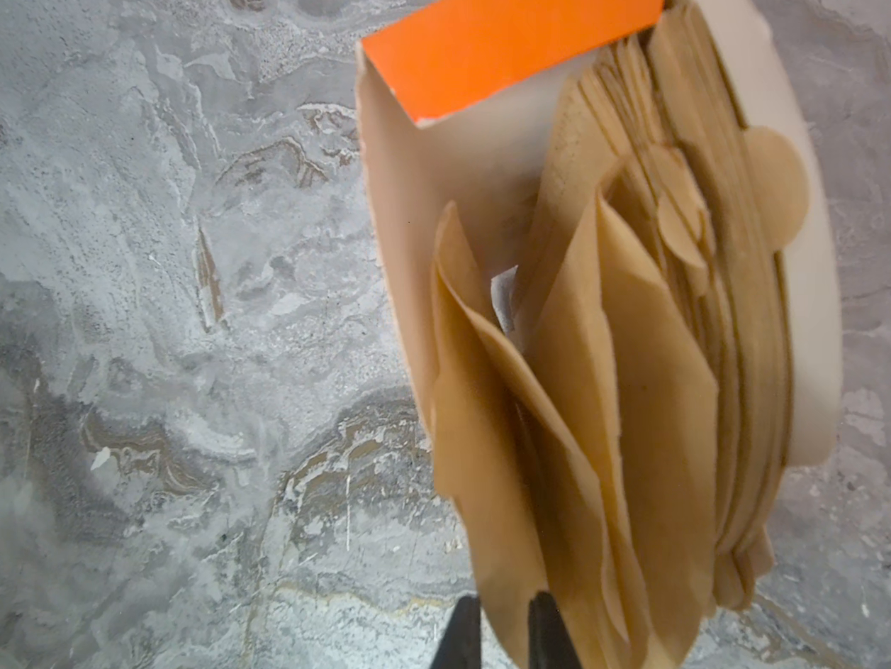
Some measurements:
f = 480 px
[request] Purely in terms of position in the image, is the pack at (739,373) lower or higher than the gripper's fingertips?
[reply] Higher.
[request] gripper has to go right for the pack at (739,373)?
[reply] Yes.
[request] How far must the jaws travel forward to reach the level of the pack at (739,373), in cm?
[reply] 1.5 cm.
